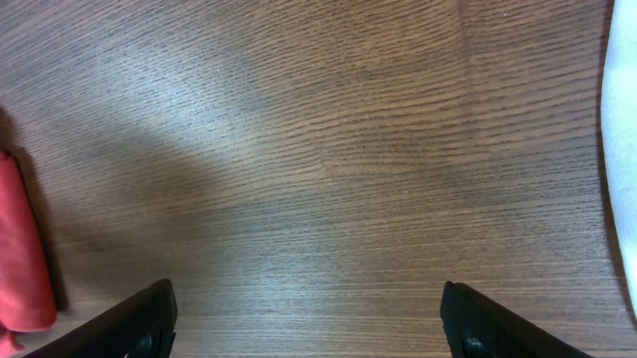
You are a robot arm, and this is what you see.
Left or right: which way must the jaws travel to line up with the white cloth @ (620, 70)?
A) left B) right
B

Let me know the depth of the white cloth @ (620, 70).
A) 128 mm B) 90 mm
A

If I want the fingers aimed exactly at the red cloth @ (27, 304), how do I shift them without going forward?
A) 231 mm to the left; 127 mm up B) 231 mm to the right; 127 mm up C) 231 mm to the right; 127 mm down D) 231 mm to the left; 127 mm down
D

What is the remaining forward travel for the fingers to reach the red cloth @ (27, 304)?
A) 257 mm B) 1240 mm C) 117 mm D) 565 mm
C

